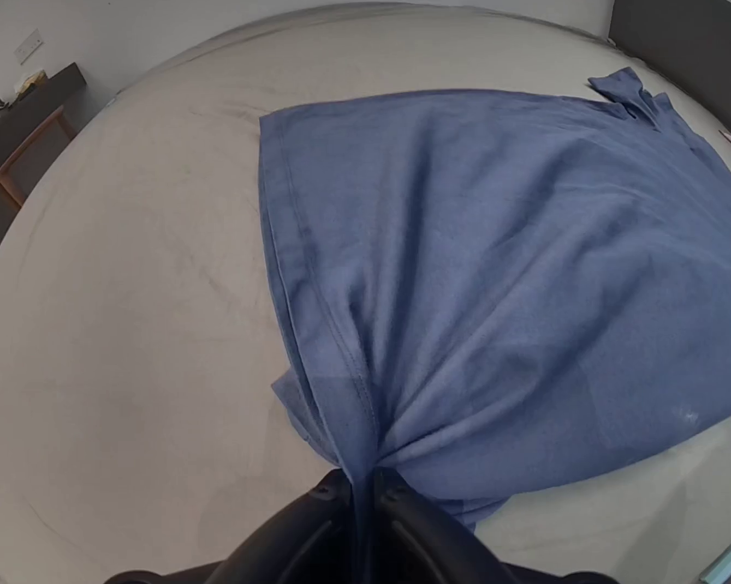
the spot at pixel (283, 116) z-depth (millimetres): 282
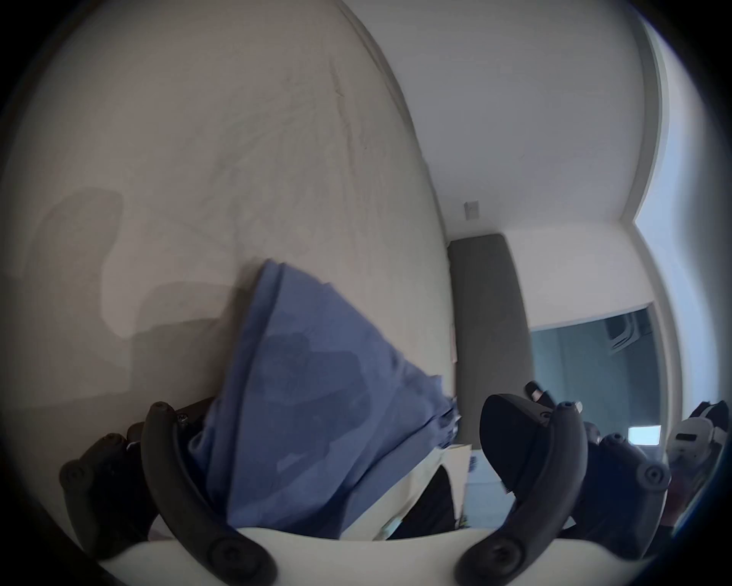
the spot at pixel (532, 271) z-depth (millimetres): 1282
